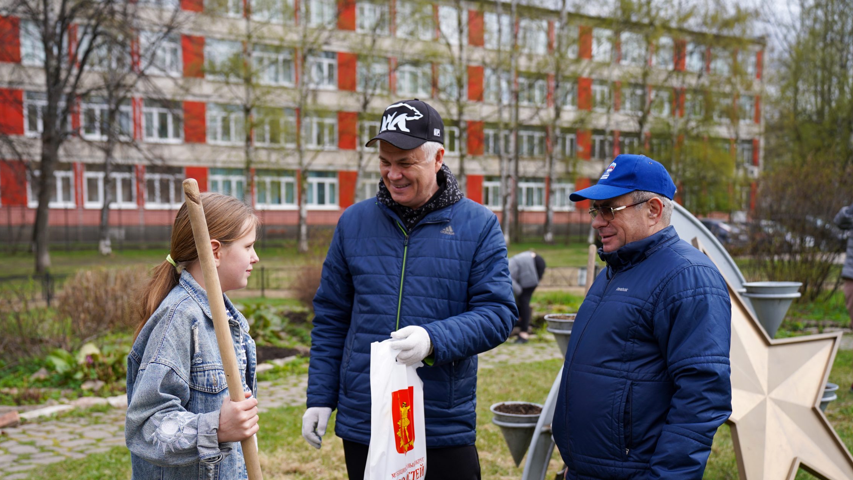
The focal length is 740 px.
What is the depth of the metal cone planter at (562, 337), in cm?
419.9
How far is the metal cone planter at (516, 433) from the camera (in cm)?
438.3
